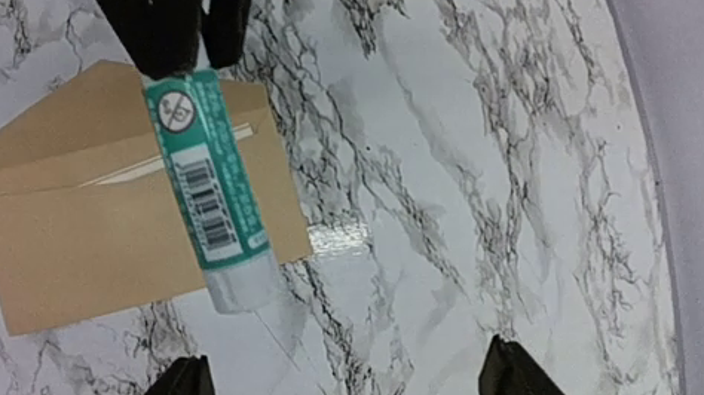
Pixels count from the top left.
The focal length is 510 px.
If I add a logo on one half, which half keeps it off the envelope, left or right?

Right.

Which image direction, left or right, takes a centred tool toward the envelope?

Left.

